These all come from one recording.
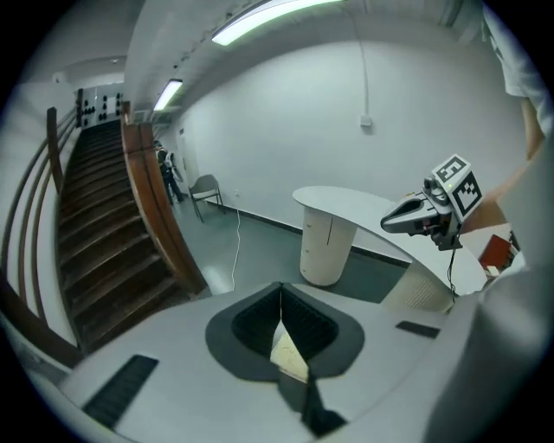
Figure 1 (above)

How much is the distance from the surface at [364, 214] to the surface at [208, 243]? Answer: Approx. 1.63m
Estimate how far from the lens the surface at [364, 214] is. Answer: Approx. 0.55m
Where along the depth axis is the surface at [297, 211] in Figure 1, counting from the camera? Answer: Approx. 1.55m
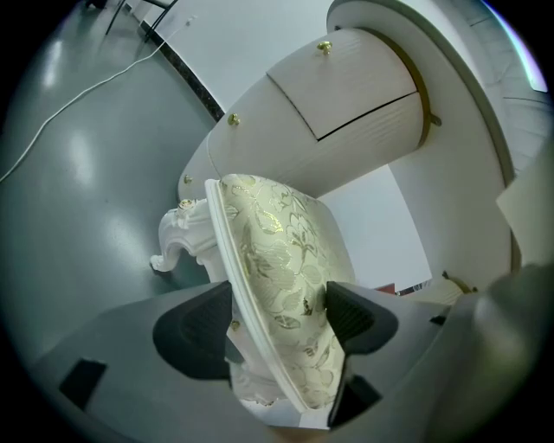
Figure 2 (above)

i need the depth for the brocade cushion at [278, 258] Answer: Approx. 0.08m
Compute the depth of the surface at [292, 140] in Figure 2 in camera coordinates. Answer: Approx. 0.21m
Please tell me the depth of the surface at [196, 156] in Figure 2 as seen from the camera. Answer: Approx. 0.30m
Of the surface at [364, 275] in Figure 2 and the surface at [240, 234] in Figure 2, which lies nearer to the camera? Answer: The surface at [240, 234] in Figure 2
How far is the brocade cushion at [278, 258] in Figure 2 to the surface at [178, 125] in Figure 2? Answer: Approx. 0.89m
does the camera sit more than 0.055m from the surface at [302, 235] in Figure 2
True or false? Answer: True
